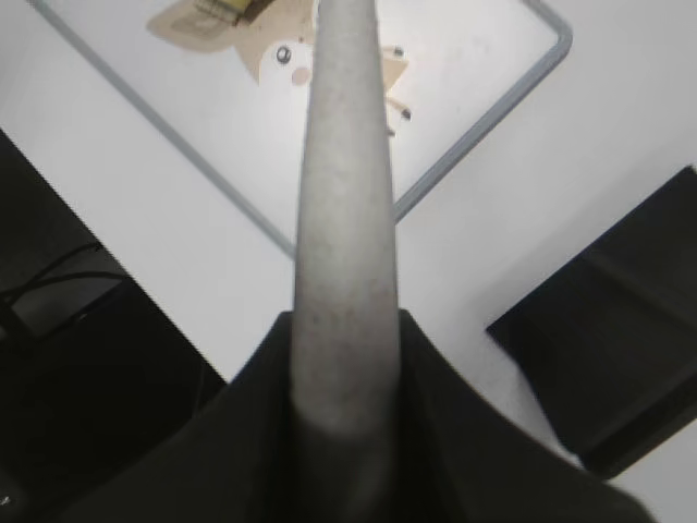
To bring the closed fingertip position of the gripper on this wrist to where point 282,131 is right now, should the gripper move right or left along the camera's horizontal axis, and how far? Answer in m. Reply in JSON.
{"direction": "left", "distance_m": 0.043}

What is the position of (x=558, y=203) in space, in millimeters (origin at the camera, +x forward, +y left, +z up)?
(329, -127, 23)

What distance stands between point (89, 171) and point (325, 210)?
0.338 m

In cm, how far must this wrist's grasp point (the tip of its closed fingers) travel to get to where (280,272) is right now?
24.5

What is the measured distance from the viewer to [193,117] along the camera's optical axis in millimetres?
357

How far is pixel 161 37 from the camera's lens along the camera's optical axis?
355mm

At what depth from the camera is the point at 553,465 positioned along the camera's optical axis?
6.5 cm

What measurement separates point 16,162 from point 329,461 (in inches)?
49.64

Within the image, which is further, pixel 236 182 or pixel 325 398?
pixel 236 182

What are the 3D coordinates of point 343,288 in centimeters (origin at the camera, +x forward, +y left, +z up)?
(8.9, 0.1, -0.8)

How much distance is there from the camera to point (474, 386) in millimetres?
349

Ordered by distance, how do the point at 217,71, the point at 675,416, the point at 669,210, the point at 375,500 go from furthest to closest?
the point at 217,71, the point at 669,210, the point at 675,416, the point at 375,500

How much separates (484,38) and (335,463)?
296 mm

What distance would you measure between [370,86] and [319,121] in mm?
12

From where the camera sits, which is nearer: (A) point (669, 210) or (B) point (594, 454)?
(B) point (594, 454)

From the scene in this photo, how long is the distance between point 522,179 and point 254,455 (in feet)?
0.971

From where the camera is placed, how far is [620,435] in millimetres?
210

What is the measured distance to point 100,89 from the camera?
1.210 feet

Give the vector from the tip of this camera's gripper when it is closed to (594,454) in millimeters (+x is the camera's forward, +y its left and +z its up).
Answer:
(93, -98, -59)

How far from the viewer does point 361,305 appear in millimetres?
89

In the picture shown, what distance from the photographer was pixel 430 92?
33.0cm

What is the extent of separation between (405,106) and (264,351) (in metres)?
0.263

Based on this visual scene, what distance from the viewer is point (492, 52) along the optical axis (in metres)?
0.322

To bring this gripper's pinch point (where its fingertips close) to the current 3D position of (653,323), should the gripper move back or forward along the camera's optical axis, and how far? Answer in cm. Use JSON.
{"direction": "forward", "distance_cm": 12.6}

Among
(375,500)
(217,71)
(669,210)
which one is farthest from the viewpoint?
(217,71)

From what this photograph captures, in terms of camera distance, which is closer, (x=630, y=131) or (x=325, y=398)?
(x=325, y=398)

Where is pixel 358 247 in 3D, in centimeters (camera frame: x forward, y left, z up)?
(9.1, -0.1, -0.1)
